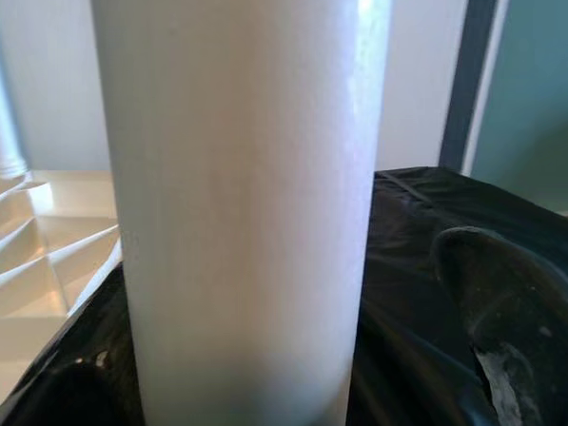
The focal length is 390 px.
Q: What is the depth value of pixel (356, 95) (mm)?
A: ~50 millimetres.
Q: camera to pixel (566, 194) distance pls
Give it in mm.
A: ~843 millimetres.
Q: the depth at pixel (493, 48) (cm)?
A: ~68.9 centimetres.
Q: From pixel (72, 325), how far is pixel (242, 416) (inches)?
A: ~1.2 inches.
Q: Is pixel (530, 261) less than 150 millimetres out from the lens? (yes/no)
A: Yes.
